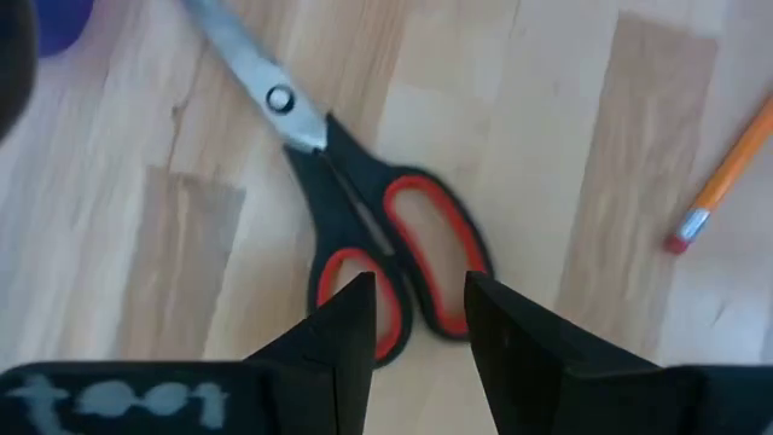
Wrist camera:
Q: What is the separation between the fingertips and the scissors seen at 387,261? Answer in centimeters. Return JSON.
A: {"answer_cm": 4.2}
